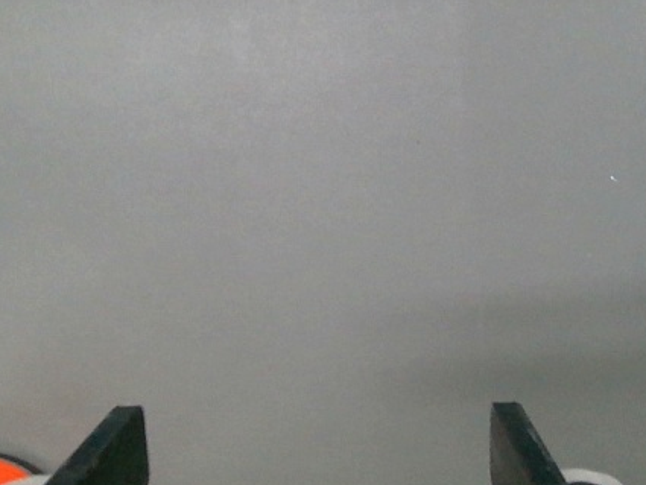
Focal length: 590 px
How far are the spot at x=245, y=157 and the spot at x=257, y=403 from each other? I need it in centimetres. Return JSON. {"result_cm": 26}
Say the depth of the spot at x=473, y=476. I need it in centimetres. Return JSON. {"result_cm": 62}
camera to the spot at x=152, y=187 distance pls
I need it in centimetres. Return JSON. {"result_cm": 61}
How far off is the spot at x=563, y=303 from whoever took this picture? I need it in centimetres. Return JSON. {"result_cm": 58}
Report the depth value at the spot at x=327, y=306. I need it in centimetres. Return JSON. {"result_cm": 61}
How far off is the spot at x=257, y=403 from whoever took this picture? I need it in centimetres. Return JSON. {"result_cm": 64}
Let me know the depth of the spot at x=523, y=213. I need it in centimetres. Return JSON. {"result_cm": 57}
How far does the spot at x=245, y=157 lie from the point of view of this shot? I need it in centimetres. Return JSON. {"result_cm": 59}
